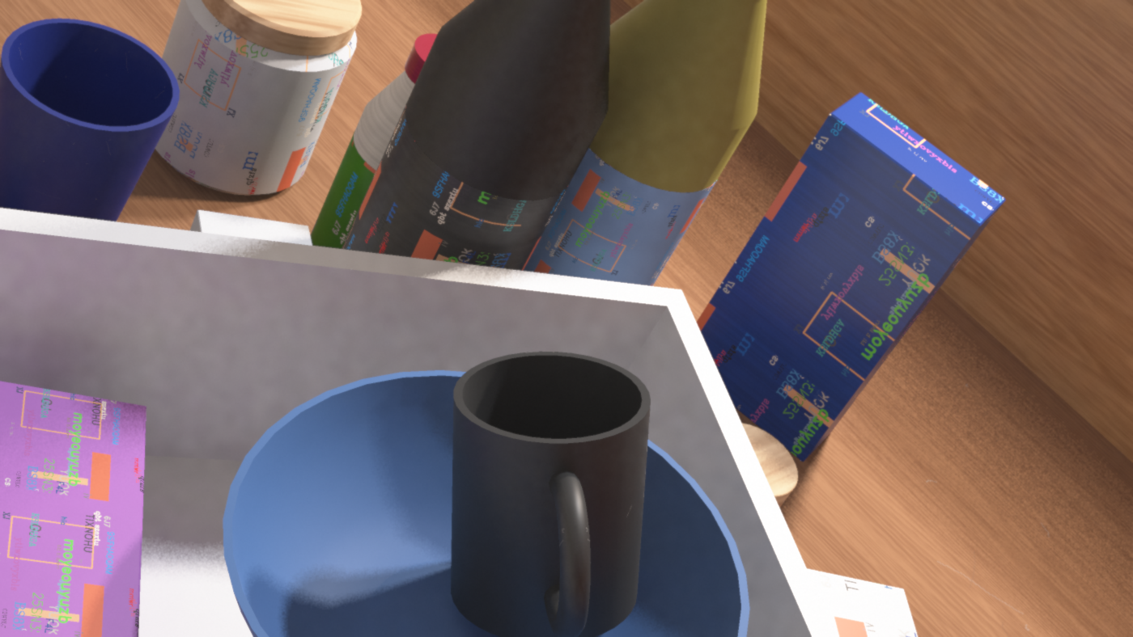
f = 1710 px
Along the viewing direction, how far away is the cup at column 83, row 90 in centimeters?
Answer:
77.7
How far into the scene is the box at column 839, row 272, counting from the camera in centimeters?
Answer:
84.1
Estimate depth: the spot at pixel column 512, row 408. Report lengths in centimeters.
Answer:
62.1
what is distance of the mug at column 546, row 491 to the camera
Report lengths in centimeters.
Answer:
56.5
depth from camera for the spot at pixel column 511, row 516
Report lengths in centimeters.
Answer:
57.2
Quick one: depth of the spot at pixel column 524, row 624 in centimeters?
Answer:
58.8
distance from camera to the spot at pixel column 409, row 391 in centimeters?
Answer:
64.6
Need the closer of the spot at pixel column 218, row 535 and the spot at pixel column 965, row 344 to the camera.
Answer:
spot at pixel column 218, row 535
